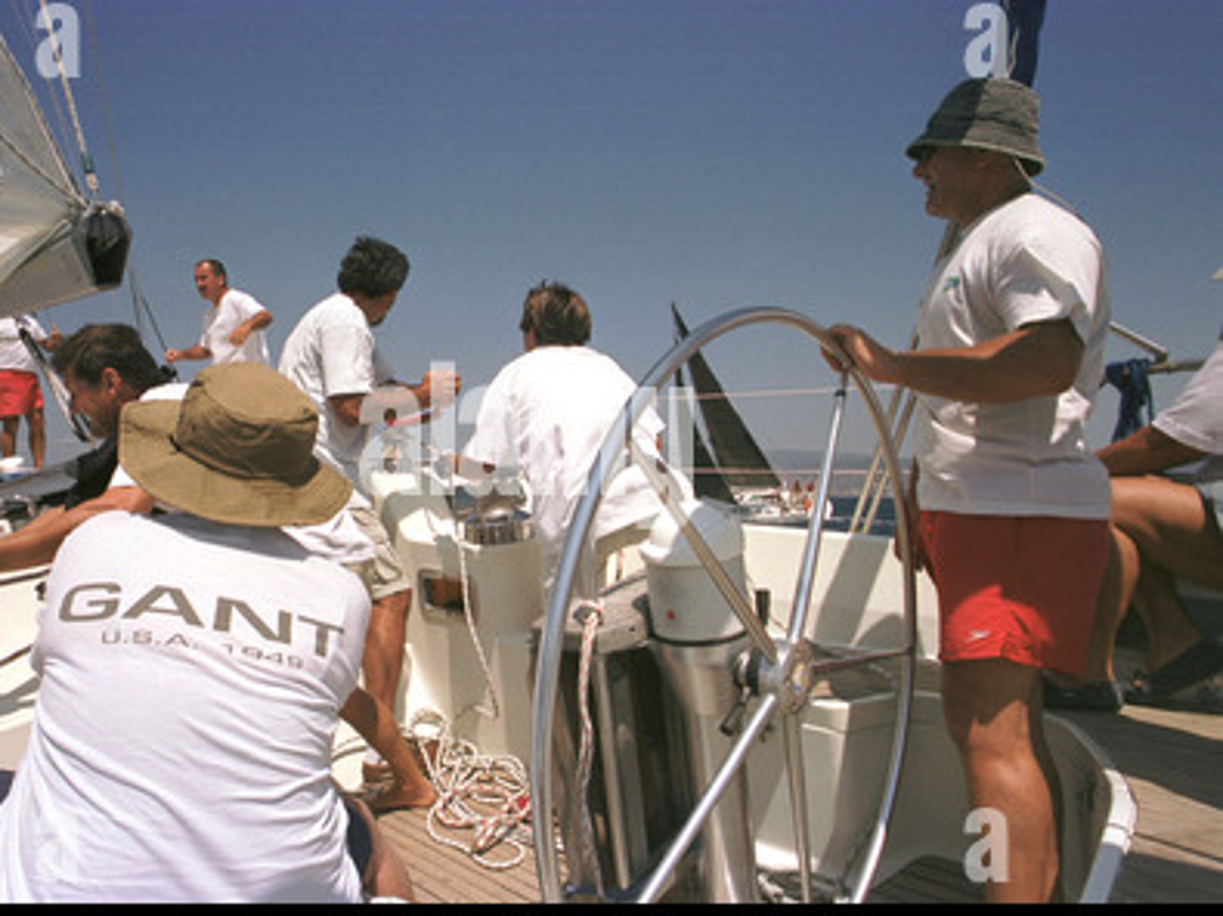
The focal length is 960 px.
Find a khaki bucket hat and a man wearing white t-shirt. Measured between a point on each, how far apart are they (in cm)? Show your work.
Khaki bucket hat: at (233, 450), depth ≈ 149.3 cm
Man wearing white t-shirt: at (1004, 450), depth ≈ 172.2 cm
Offset in the image plane ≈ 131.0 cm
Depth offset = 172.2 − 149.3 = 22.9 cm
Distance = √(offset in the image plane² + depth offset²) = √(131.0² + 22.9²) = 133.0 cm
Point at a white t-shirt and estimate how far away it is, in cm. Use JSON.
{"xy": [181, 722], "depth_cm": 126.5}
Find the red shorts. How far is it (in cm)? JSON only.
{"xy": [1017, 586], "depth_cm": 170.6}
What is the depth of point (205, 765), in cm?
126.3
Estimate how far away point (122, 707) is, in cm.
126.6
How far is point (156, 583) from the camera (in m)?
1.352
